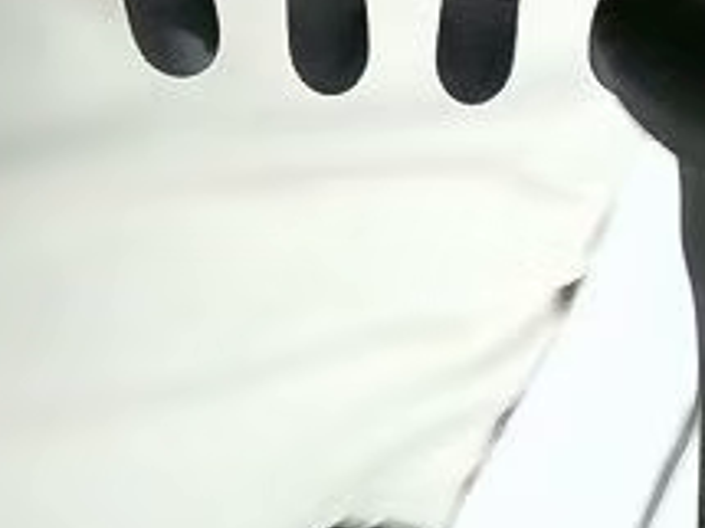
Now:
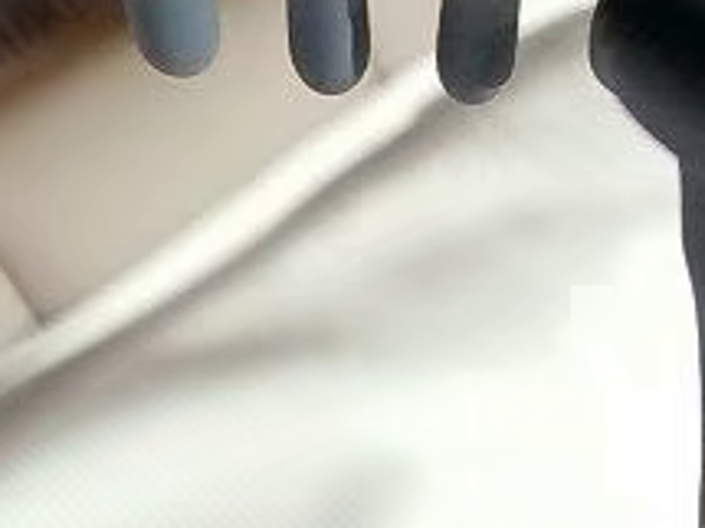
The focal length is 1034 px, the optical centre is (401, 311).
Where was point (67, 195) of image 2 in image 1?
out of view
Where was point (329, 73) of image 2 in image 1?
on the gripper
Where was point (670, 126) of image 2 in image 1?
on the gripper
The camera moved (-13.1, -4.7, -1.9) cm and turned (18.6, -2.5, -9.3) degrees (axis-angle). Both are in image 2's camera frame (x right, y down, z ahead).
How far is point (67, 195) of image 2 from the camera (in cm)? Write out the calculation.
Same point in image 1: out of view, so can't triangulate
Depth by eye ≈ 43.8 cm
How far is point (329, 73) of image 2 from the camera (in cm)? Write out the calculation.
Same point in image 1: it moves with the camera, so can't triangulate
Depth by eye ≈ 19.1 cm
